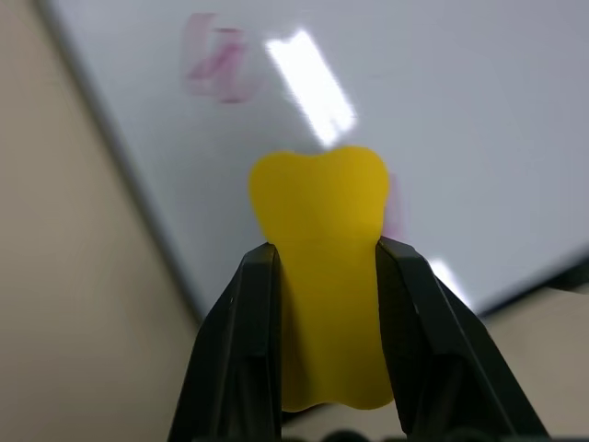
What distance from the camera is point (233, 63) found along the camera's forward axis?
13.5cm

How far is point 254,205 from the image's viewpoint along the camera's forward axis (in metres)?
0.094

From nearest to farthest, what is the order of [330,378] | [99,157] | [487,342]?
[487,342] → [330,378] → [99,157]

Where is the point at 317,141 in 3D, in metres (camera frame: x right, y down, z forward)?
(0.010, -0.029, 0.132)

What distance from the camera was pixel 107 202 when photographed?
137mm

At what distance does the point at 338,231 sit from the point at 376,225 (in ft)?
0.034

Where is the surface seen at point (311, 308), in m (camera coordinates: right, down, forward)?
(0.005, 0.022, 0.089)

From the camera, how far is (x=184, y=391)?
0.059 meters

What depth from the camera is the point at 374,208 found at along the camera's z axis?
0.306 ft

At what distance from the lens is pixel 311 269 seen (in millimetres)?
90

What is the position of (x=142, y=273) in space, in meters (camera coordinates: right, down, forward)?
(-0.055, 0.020, 0.136)

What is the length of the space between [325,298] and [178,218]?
0.069 metres

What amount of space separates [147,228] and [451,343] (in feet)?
0.361

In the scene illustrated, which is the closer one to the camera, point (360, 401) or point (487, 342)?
point (487, 342)

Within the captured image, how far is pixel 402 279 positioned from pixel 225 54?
0.352 feet

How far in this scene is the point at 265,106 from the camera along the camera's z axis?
134 millimetres

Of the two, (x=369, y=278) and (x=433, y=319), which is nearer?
(x=433, y=319)

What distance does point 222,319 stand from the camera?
0.226 feet

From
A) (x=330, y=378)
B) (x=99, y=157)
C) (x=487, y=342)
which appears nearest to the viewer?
(x=487, y=342)

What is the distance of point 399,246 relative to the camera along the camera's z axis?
0.090m

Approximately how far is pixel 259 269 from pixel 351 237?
2.6cm

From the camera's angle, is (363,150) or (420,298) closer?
(420,298)

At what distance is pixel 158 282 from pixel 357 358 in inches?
3.21
